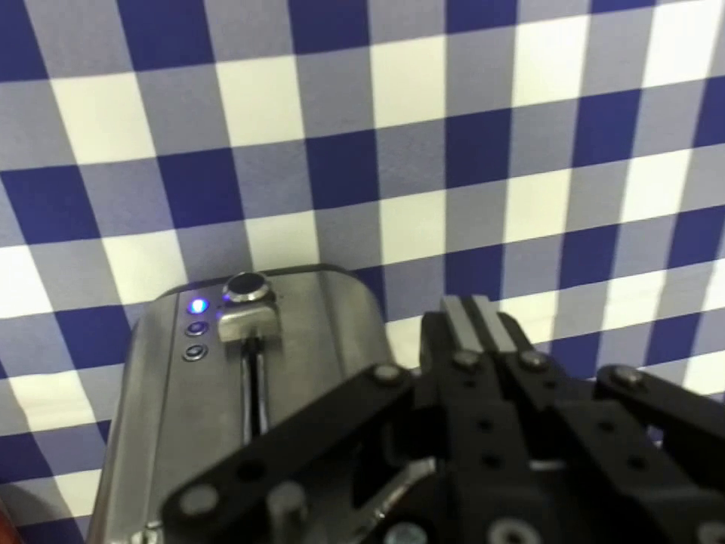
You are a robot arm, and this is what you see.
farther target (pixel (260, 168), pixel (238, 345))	Pixel (260, 168)
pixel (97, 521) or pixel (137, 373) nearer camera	Pixel (97, 521)
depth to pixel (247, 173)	31.3 cm
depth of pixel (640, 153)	34.4 cm
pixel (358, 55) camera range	29.4 cm
